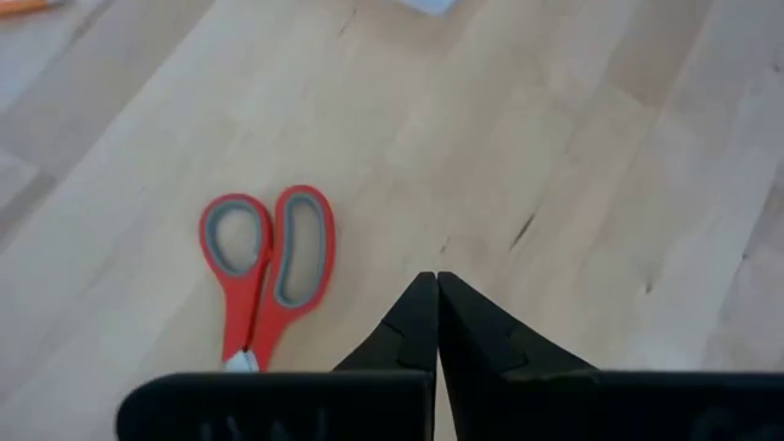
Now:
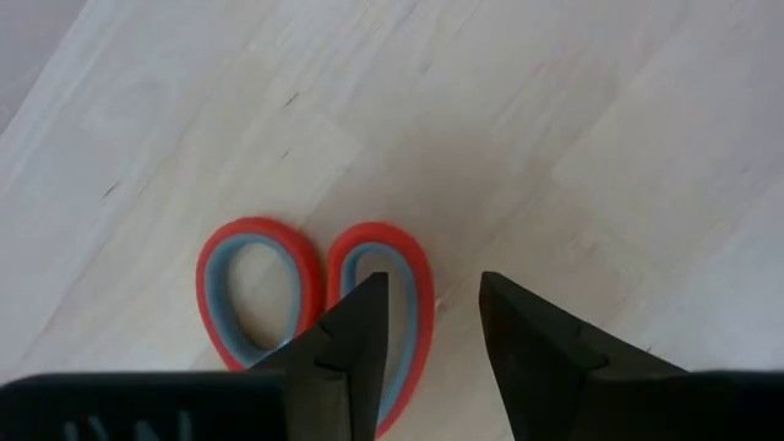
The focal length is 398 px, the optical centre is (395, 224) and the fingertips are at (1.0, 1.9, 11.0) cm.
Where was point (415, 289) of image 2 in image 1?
[324, 222]
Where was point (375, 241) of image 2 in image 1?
[299, 194]
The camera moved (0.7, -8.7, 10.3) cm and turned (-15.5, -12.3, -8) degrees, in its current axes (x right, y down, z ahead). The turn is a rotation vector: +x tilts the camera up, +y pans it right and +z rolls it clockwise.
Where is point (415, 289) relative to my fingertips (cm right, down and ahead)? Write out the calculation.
Match in image 1: (324, 222)
Lens distortion: small
Without the rotation = (324, 222) rotated by (15.5, 12.3, 8) degrees = (418, 108)
Shift in y = 108 − 289 = -181 px
Pixels from centre = 108 − 224 = -116 px
Depth = (focal length × move down − pixels from centre × move ahead) ÷ shift = (398 × (-8.7) − (-116) × 10.3) ÷ (-181) = (-3462.6 − (-1194.8)) ÷ (-181) = -2267.8 ÷ (-181) = 12.5 cm
Right of the camera = (x − centre x) × depth ÷ focal length = (415 − 395) × 12.5 ÷ 398 = 0.6 cm
Down from the camera = (y − centre y) × depth ÷ focal length = (289 − 224) × 12.5 ÷ 398 = 2.0 cm
From the fingertips = (right, down, depth) − fingertips = (0.6, 2.0, 12.5) − (1.0, 1.9, 11.0) = (-0.4, 0.1, 1.5) cm
Between the fingers? maybe
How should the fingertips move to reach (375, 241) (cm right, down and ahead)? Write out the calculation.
Match in image 1: (299, 194)
Lens distortion: small
Without the rotation = (299, 194) rotated by (15.5, 12.3, 8) degrees = (396, 75)
Shift in y = 75 − 241 = -166 px
Pixels from centre = 75 − 224 = -149 px
Depth = (focal length × move down − pixels from centre × move ahead) ÷ shift = (398 × (-8.7) − (-149) × 10.3) ÷ (-166) = (-3462.6 − (-1534.7)) ÷ (-166) = -1927.9 ÷ (-166) = 11.6 cm
Right of the camera = (x − centre x) × depth ÷ focal length = (375 − 395) × 11.6 ÷ 398 = -0.6 cm
Down from the camera = (y − centre y) × depth ÷ focal length = (241 − 224) × 11.6 ÷ 398 = 0.5 cm
From the fingertips = (right, down, depth) − fingertips = (-0.6, 0.5, 11.6) − (1.0, 1.9, 11.0) = (-1.6, -1.4, 0.6) cm
Between the fingers? maybe
